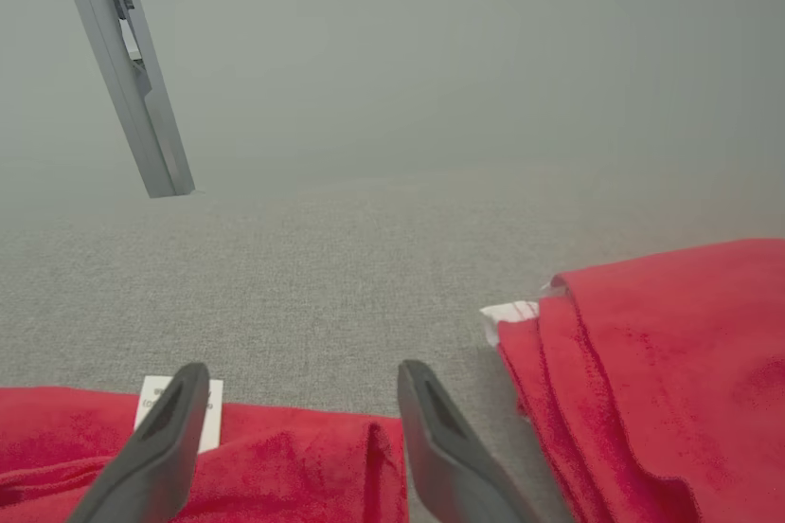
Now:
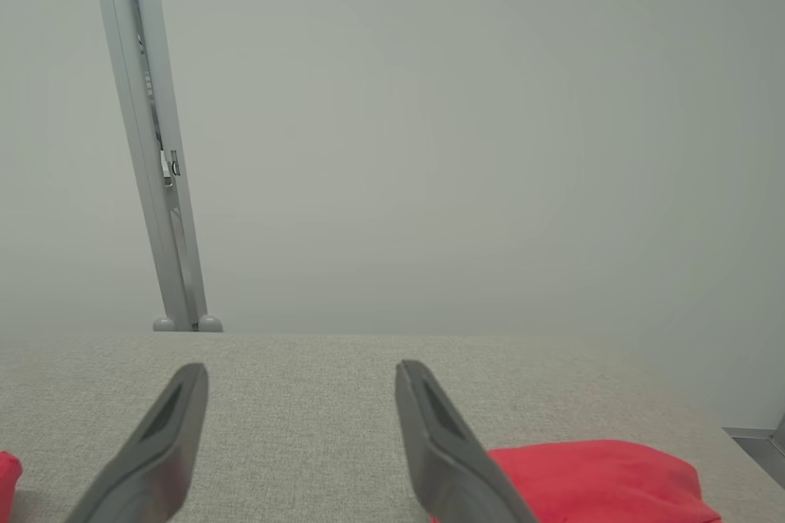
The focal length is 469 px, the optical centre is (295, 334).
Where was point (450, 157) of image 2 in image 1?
out of view
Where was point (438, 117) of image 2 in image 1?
out of view
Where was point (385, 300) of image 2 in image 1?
[401, 148]
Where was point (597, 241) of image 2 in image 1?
[660, 40]
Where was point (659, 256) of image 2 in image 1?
[736, 55]
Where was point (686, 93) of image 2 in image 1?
out of view
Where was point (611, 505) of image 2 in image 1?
[778, 320]
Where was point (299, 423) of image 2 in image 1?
[307, 274]
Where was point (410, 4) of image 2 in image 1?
out of view
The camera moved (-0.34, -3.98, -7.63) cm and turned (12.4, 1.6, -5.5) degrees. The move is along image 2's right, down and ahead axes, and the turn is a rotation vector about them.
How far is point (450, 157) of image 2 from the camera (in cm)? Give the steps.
Same point in image 1: out of view, so can't triangulate
Depth ~ 61.9 cm
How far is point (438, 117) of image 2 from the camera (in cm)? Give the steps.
Same point in image 1: out of view, so can't triangulate
Depth ~ 59.9 cm
